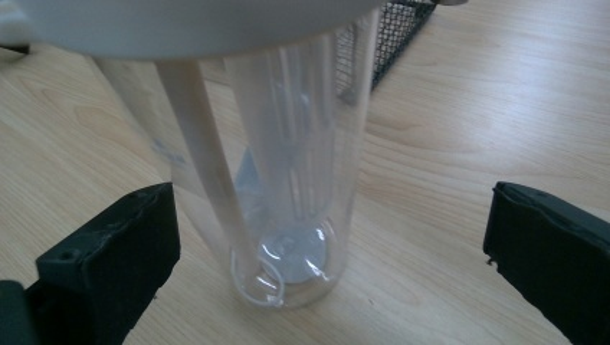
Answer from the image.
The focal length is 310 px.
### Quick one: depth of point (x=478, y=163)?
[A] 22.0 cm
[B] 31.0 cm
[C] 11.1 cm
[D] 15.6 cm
A

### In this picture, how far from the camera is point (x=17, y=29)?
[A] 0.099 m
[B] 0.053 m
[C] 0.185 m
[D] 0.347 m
D

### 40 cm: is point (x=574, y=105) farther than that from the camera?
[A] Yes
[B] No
B

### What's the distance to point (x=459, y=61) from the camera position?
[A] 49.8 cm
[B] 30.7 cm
B

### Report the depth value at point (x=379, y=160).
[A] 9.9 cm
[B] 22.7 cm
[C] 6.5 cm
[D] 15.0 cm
B

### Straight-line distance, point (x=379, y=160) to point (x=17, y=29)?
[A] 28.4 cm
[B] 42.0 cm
B

